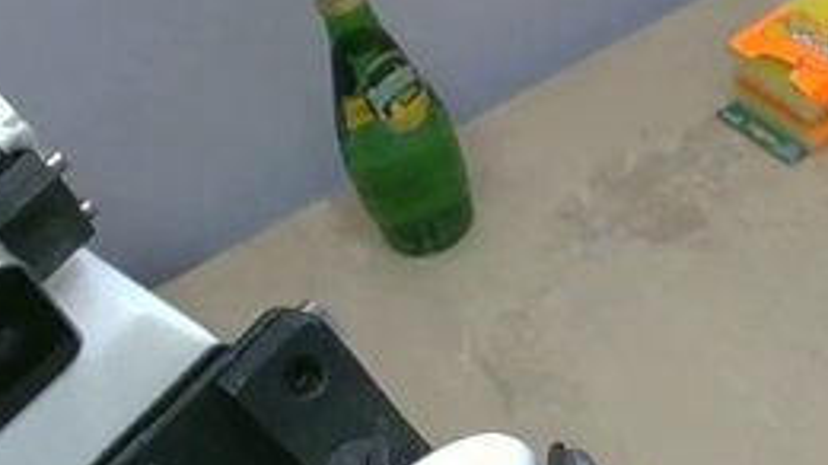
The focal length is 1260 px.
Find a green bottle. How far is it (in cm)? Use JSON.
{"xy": [399, 141], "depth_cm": 70.2}
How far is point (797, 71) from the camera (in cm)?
72.4
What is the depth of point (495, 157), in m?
0.81
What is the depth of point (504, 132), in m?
0.83
